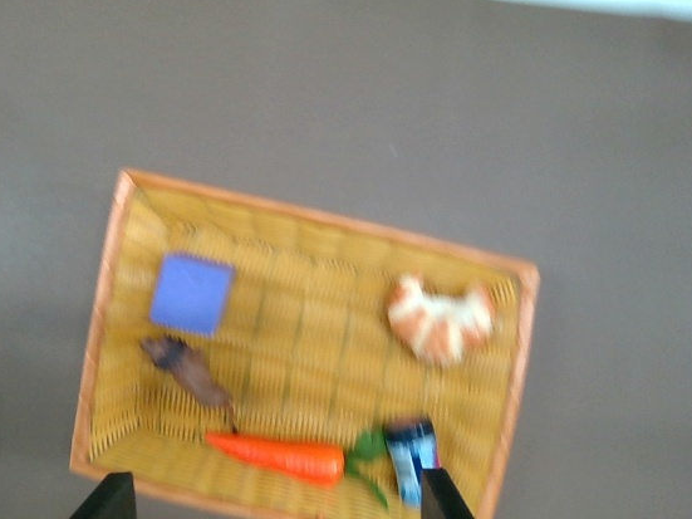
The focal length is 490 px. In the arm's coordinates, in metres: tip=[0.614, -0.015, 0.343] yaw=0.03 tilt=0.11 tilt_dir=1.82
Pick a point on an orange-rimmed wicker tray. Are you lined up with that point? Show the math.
Orange-rimmed wicker tray: at (307, 355)
Spot straight below the gripper: (306, 354)
Error right in the image ≈ 0.000 m
Error up in the image ≈ 0.000 m
Image right, in the arm's axes = (cos(yaw), sin(yaw)) = (cos(0.03), sin(0.03)) = (1.000, 0.030)
Image up, in the arm's axes = (-sin(yaw), cos(yaw)) = (-0.030, 1.000)
Move = error right × image right + error up × image up = 0.000 × (1.000, 0.030) + 0.000 × (-0.030, 1.000) = (0.000, 0.000) m
Target = tip + move = (0.614, -0.015) + (0.000, 0.000) = (0.614, -0.015) m
Length of the move = √(0.000² + 0.000²) = 0.000 m
Lined up (within 0.02 m)? 0.000 < 0.02, so yes
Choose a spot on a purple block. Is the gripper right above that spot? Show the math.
Purple block: at (190, 298)
Spot straight below the gripper: (306, 354)
Error right in the image ≈ -0.101 m
Error up in the image ≈ 0.060 m
Image right, in the arm's axes = (cos(yaw), sin(yaw)) = (cos(0.03), sin(0.03)) = (1.000, 0.030)
Image up, in the arm's axes = (-sin(yaw), cos(yaw)) = (-0.030, 1.000)
Move = error right × image right + error up × image up = -0.101 × (1.000, 0.030) + 0.060 × (-0.030, 1.000) = (-0.103, 0.057) m
Target = tip + move = (0.614, -0.015) + (-0.103, 0.057) = (0.511, 0.042) m
Length of the move = √((-0.103)² + 0.057²) = 0.118 m
Lined up (within 0.02 m)? 0.118 ≥ 0.02, so no
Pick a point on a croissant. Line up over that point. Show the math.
Croissant: at (441, 328)
Spot straight below the gripper: (306, 354)
Error right in the image ≈ 0.127 m
Error up in the image ≈ 0.028 m
Image right, in the arm's axes = (cos(yaw), sin(yaw)) = (cos(0.03), sin(0.03)) = (1.000, 0.030)
Image up, in the arm's axes = (-sin(yaw), cos(yaw)) = (-0.030, 1.000)
Move = error right × image right + error up × image up = 0.127 × (1.000, 0.030) + 0.028 × (-0.030, 1.000) = (0.126, 0.032) m
Target = tip + move = (0.614, -0.015) + (0.126, 0.032) = (0.740, 0.017) m
Length of the move = √(0.126² + 0.032²) = 0.130 m
Lined up before the move (within 0.02 m)? 0.130 ≥ 0.02, so no
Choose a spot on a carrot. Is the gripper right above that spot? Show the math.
Carrot: at (313, 461)
Spot straight below the gripper: (306, 354)
Error right in the image ≈ 0.005 m
Error up in the image ≈ -0.102 m
Image right, in the arm's axes = (cos(yaw), sin(yaw)) = (cos(0.03), sin(0.03)) = (1.000, 0.030)
Image up, in the arm's axes = (-sin(yaw), cos(yaw)) = (-0.030, 1.000)
Move = error right × image right + error up × image up = 0.005 × (1.000, 0.030) + (-0.102) × (-0.030, 1.000) = (0.008, -0.102) m
Target = tip + move = (0.614, -0.015) + (0.008, -0.102) = (0.622, -0.117) m
Length of the move = √(0.008² + (-0.102)²) = 0.102 m
Lined up (within 0.02 m)? 0.102 ≥ 0.02, so no
